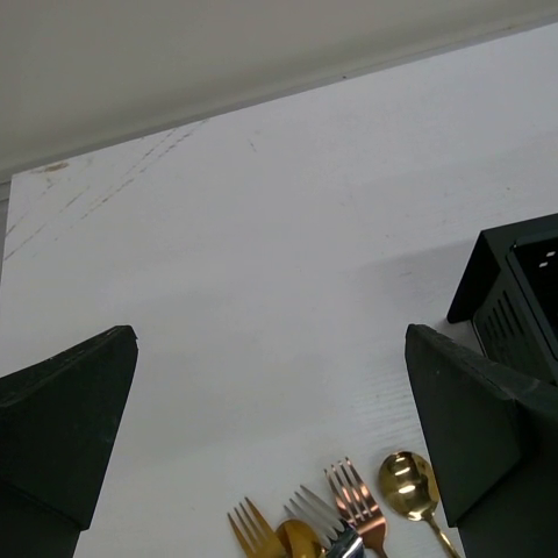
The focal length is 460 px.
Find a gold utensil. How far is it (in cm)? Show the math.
Pixel: (359, 510)
Opposite edges: (345, 519), (374, 502)
Apparent size = sqrt((374 - 345)**2 + (519 - 502)**2) = 34 px
Actual size ~ 2.3 cm
Depth = focal length * actual size / apparent size = 460 * 2.3 / 34 = 31.1 cm
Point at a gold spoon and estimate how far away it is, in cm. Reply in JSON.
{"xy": [409, 488], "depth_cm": 30.6}
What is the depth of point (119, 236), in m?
0.48
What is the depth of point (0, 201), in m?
0.55
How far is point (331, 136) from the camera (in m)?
0.50
